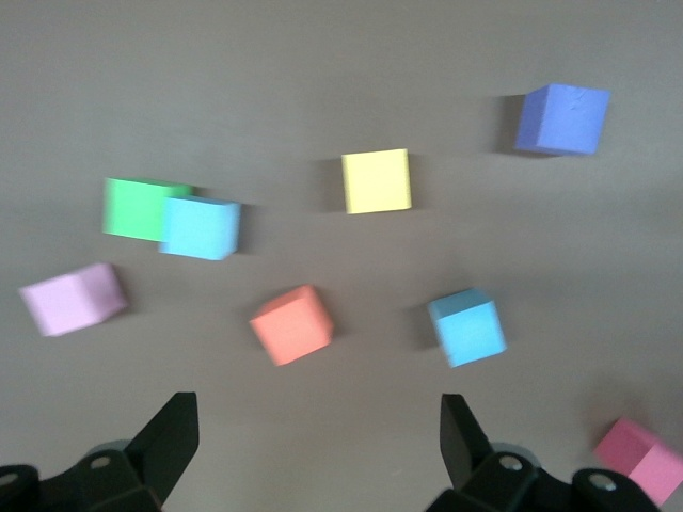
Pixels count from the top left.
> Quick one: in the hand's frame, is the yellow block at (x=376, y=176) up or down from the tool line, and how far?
12.5 cm up.
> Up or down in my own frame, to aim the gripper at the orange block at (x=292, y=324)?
Down.
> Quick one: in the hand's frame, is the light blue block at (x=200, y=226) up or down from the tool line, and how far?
7.4 cm up.
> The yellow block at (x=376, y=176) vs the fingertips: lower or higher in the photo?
Higher.
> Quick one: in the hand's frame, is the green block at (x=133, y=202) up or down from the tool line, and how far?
10.0 cm up.
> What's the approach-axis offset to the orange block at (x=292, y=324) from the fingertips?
29.1 cm.
